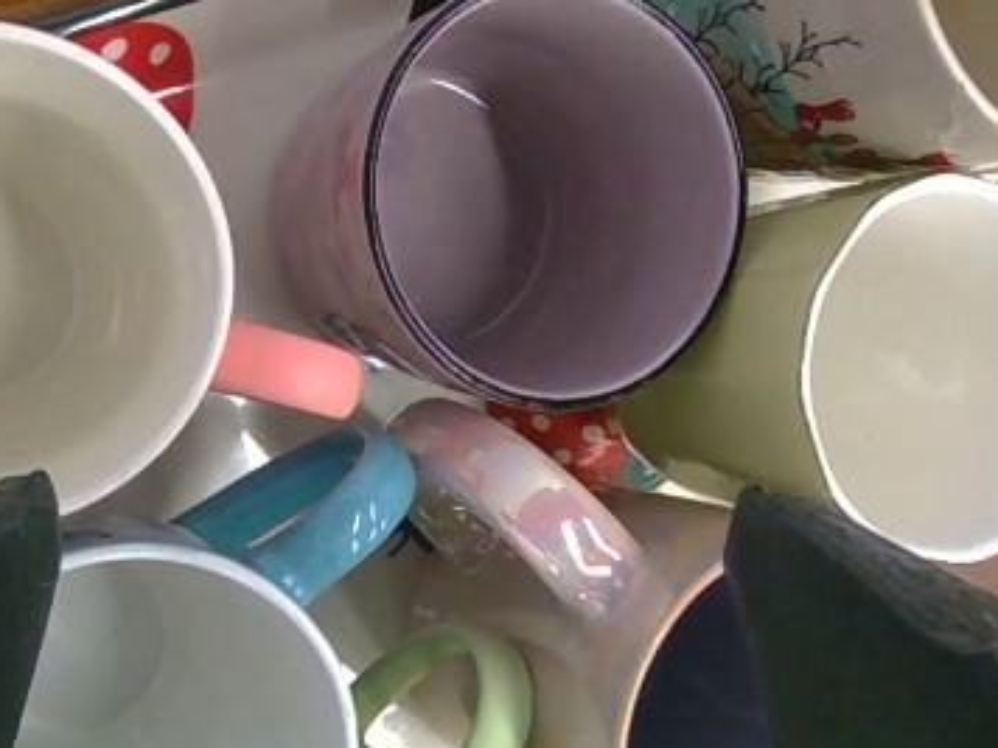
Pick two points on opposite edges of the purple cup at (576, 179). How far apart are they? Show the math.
Real size ≈ 9.0 cm
Edges: (379, 51), (726, 277)
Apparent size = √((726 - 379)² + (277 - 51)²) = 414 px
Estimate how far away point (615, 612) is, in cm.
23.3
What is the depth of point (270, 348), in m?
0.22
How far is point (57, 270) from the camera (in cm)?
28.5
